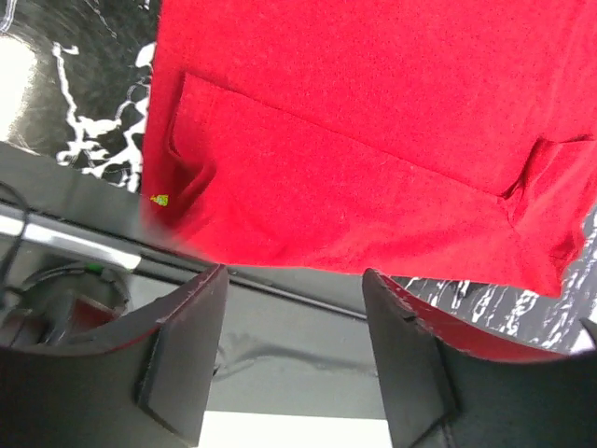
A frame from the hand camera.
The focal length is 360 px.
Operator: Tell me if point (x=328, y=217) is nearer to the camera than 80 cm.
Robot: Yep.
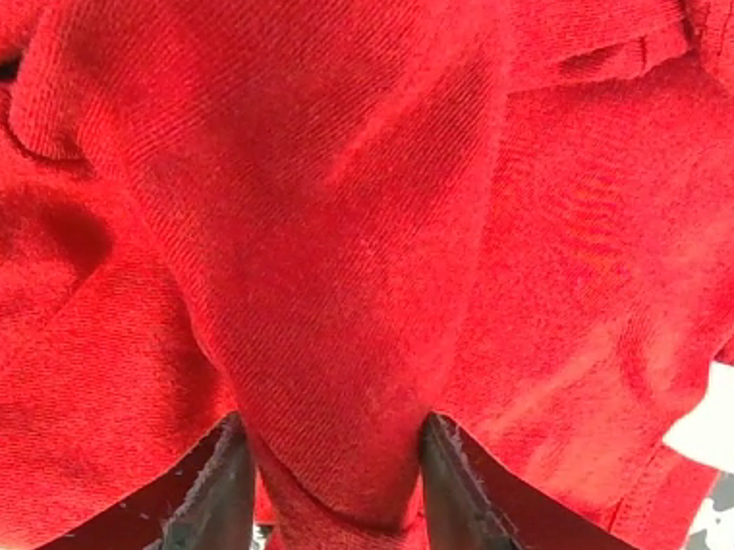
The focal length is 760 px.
Operator: Tell me if point (x=497, y=406) is nearer to the camera than 10 cm.
Robot: Nope.
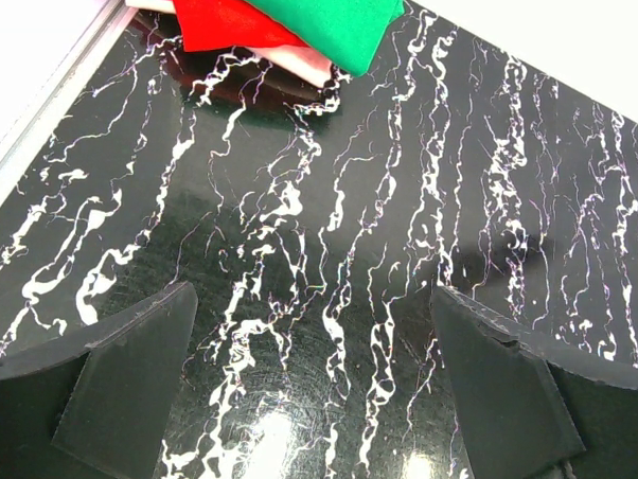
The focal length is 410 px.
Operator: Tell me if point (x=73, y=182) is nearer to the camera than 20 cm.
Robot: Nope.
